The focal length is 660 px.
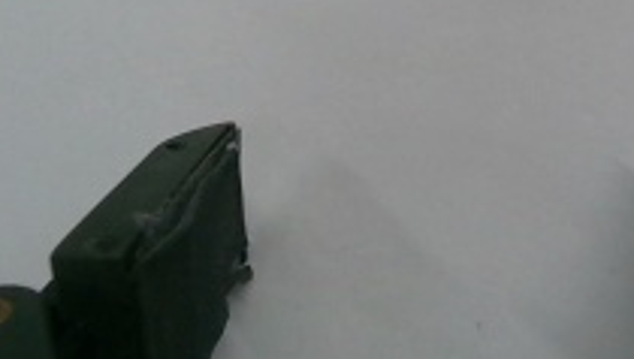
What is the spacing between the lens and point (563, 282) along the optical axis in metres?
0.103

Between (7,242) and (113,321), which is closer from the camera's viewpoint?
(113,321)

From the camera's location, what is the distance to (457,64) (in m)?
0.121

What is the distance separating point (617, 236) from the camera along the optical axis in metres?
0.104

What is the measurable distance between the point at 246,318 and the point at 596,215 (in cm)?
6.0

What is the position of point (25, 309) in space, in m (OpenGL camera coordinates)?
(-0.027, -0.012, -0.068)

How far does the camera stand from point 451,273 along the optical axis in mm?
106

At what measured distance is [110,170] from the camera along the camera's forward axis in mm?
122

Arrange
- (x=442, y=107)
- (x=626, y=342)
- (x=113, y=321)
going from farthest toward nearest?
(x=442, y=107), (x=626, y=342), (x=113, y=321)

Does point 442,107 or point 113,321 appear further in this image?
point 442,107

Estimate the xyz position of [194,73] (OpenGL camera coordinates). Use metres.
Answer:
(-0.023, 0.020, -0.129)

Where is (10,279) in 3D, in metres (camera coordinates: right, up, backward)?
(-0.049, -0.016, -0.116)

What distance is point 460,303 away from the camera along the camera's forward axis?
0.104m

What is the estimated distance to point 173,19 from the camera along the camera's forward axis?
13.5 centimetres

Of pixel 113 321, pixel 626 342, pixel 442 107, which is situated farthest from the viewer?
pixel 442 107

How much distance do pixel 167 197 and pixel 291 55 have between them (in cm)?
5.9

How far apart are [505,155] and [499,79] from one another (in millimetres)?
16

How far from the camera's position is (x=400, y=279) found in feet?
0.350

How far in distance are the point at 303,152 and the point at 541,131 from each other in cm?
4.3

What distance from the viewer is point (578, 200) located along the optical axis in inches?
4.23

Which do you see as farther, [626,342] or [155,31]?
[155,31]
